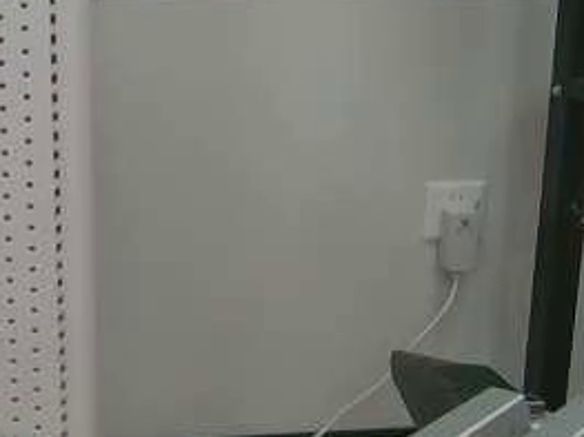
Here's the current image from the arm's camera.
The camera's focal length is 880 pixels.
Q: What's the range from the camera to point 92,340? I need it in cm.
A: Around 67 cm
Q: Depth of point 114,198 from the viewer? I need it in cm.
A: Around 114 cm
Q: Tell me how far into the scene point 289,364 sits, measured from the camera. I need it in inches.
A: Around 51 in
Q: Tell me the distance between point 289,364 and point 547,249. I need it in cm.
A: Around 38 cm
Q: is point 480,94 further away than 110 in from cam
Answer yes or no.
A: No
